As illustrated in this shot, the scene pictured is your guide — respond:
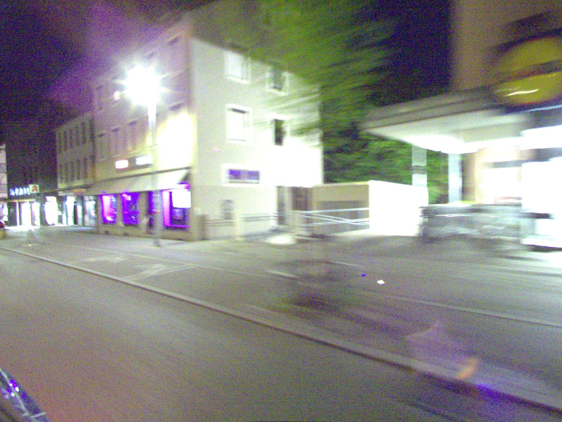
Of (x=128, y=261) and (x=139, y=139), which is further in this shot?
(x=139, y=139)

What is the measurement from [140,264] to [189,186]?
5661mm

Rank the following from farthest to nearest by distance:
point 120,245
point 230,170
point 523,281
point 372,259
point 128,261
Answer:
point 230,170, point 120,245, point 128,261, point 372,259, point 523,281

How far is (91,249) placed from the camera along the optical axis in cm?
1434

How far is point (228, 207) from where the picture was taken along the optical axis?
620 inches

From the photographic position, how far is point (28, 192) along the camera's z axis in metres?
38.6

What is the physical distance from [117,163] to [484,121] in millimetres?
18010

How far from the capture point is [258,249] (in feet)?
37.2

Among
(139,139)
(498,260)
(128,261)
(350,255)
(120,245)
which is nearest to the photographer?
(498,260)

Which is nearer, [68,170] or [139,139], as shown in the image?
[139,139]

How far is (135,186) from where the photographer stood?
17.2 metres

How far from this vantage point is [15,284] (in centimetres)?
785

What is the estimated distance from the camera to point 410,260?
8157mm

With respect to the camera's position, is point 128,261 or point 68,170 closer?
point 128,261

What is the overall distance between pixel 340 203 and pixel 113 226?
13.3 meters

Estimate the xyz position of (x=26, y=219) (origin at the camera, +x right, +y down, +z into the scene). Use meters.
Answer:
(-28.74, 0.90, 40.20)

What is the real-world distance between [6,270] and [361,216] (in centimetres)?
1305

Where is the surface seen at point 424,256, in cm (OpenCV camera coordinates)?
(353, 108, 856)

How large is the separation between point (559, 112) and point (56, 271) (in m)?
12.9

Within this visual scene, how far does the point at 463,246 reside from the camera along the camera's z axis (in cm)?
914

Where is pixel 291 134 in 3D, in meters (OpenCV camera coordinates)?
(0.16, -1.11, 5.25)

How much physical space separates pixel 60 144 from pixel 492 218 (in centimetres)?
3878

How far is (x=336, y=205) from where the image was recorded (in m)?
17.1
